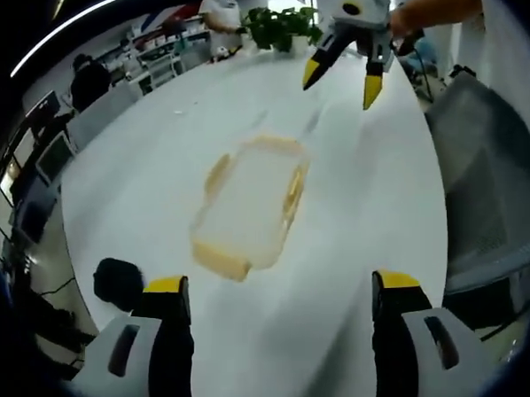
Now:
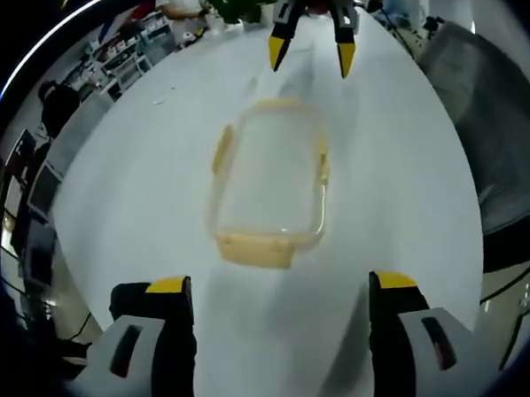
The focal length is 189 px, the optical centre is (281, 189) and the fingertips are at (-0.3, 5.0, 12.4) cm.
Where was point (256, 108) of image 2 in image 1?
[257, 142]
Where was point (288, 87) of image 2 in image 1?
[292, 128]
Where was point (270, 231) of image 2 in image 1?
[235, 248]
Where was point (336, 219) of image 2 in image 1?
[300, 247]
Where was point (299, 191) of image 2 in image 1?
[267, 221]
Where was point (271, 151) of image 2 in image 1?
[256, 183]
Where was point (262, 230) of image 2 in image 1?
[229, 247]
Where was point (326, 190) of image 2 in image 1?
[289, 225]
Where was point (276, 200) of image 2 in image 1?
[247, 225]
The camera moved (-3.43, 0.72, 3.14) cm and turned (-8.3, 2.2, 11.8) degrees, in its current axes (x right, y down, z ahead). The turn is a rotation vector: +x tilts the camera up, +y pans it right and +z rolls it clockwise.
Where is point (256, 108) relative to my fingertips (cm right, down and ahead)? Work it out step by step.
Match in image 1: (257, 142)
Lens distortion: small
Without the rotation = (257, 142) rotated by (8.3, -2.2, -11.8) degrees = (236, 119)
Disparity in x = 236 − 256 = -20 px
Pixels from centre = 236 − 281 = -45 px
Depth = (focal length × move right − pixels from centre × move ahead) ÷ disparity = (189 × (-3.43) − (-45) × 3.14) ÷ (-20) = (-648.27 − (-141.3)) ÷ (-20) = -506.97 ÷ (-20) = 25.3 cm
Right of the camera ≈ -3.6 cm
Down from the camera ≈ -11.7 cm
From the fingertips = (right, down, depth) − fingertips = (-3.6, -11.7, 25.3) − (-0.3, 5.0, 12.4) = (-3.3, -16.7, 12.9) cm
Between the fingers? no
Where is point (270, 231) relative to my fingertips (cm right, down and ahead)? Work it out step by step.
Match in image 1: (235, 248)
Lens distortion: small
Without the rotation = (235, 248) rotated by (8.3, -2.2, -11.8) degrees = (239, 228)
Disparity in x = 239 − 270 = -31 px
Pixels from centre = 239 − 281 = -42 px
Depth = (focal length × move right − pixels from centre × move ahead) ÷ disparity = (189 × (-3.43) − (-42) × 3.14) ÷ (-31) = (-648.27 − (-131.88)) ÷ (-31) = -516.39 ÷ (-31) = 16.7 cm
Right of the camera = (x − centre x) × depth ÷ focal length = (270 − 281) × 16.7 ÷ 189 = -1.0 cm
Down from the camera = (y − centre y) × depth ÷ focal length = (231 − 189) × 16.7 ÷ 189 = 3.7 cm
From the fingertips = (right, down, depth) − fingertips = (-1.0, 3.7, 16.7) − (-0.3, 5.0, 12.4) = (-0.7, -1.3, 4.3) cm
Between the fingers? no
